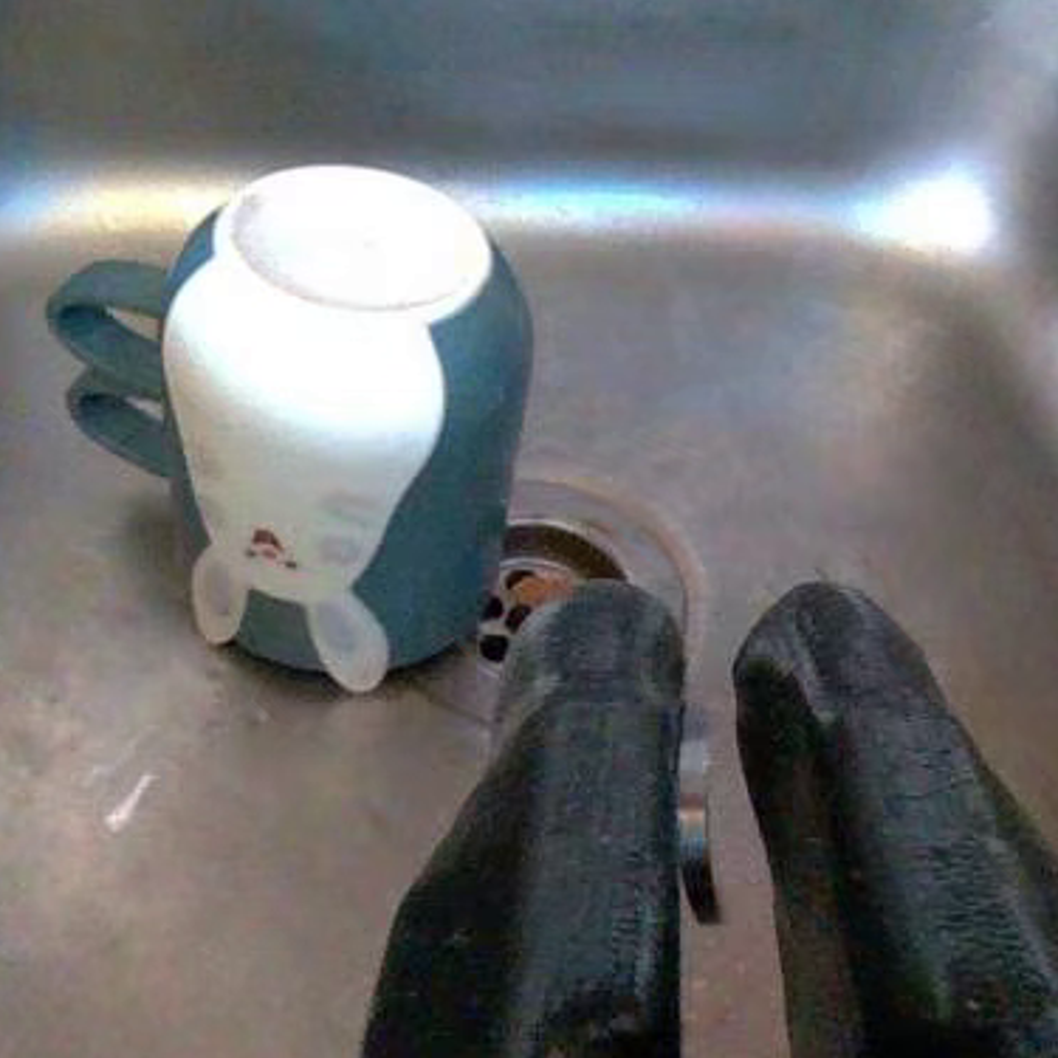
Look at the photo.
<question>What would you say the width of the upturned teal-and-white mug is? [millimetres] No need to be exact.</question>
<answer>Maybe 86 millimeters.</answer>
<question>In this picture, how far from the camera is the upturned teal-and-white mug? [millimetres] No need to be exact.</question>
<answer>217 millimeters, roughly.</answer>
